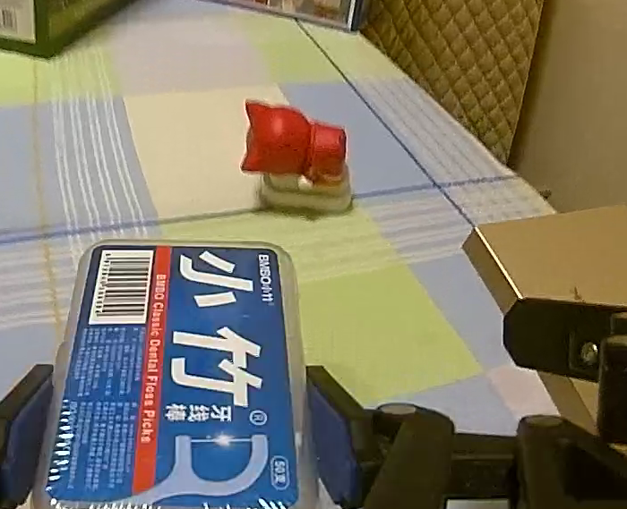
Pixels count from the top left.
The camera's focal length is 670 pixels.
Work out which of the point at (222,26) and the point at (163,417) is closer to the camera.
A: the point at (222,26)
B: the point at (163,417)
B
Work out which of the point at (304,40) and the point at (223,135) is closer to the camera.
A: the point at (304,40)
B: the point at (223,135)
B
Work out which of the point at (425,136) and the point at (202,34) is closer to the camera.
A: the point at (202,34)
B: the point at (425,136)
B
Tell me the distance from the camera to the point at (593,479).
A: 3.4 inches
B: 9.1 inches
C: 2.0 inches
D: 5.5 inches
A
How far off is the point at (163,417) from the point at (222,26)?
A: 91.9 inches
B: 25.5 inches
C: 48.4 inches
B
